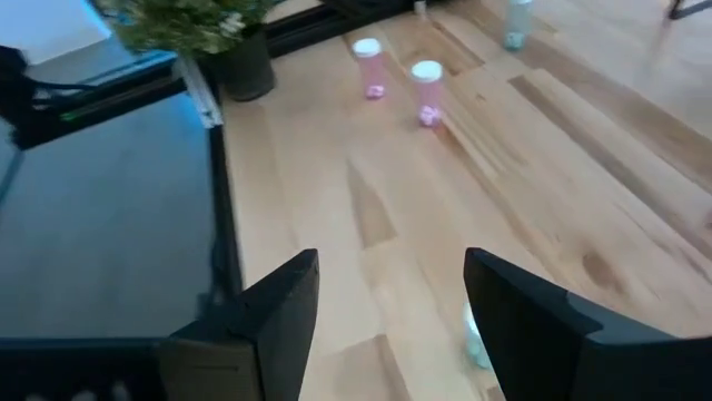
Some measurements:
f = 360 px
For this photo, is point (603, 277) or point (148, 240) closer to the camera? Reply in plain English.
Closer: point (603, 277)
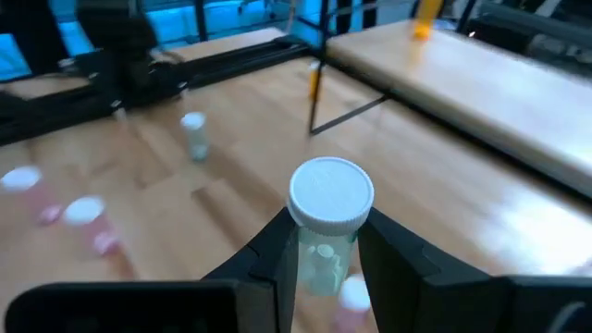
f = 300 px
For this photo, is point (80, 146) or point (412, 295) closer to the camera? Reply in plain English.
Closer: point (412, 295)
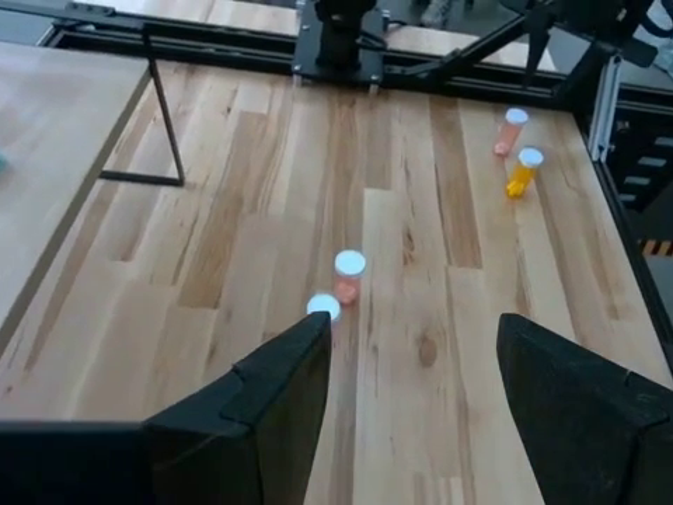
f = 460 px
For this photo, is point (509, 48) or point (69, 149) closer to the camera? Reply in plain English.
Closer: point (69, 149)
